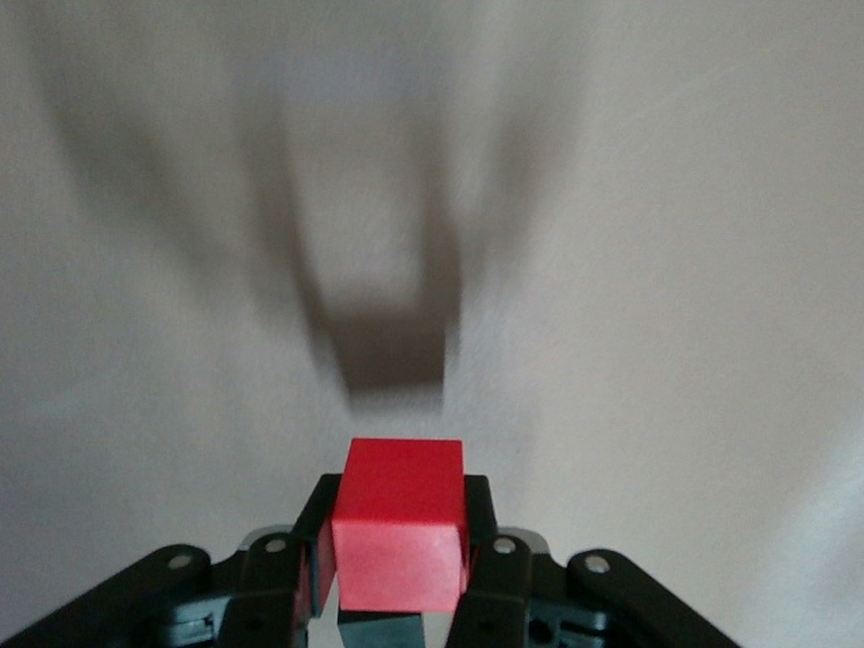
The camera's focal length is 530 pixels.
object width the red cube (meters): 0.034
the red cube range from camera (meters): 0.131
